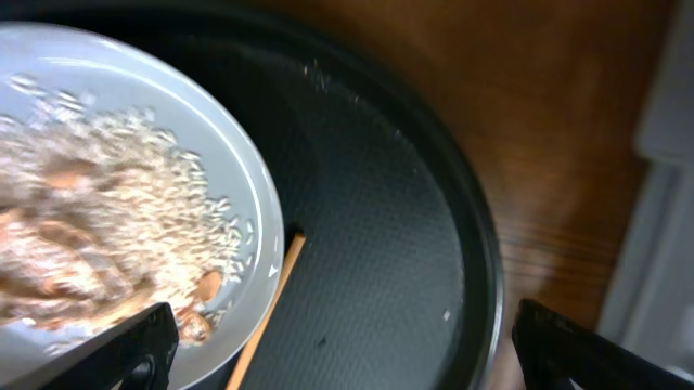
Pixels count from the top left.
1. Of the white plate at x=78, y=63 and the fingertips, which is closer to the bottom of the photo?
the fingertips
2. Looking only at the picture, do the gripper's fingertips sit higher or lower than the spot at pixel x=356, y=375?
higher
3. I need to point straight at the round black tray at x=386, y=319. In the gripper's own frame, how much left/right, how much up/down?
2.6 centimetres right and 10.0 centimetres down
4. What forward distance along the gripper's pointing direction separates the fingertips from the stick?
10.0 centimetres
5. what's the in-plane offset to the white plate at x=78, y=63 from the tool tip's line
12.0 centimetres left and 5.7 centimetres up
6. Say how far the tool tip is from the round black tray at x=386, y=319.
14.3 centimetres
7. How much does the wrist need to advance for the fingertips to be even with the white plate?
9.6 centimetres
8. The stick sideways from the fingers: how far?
2.7 centimetres left
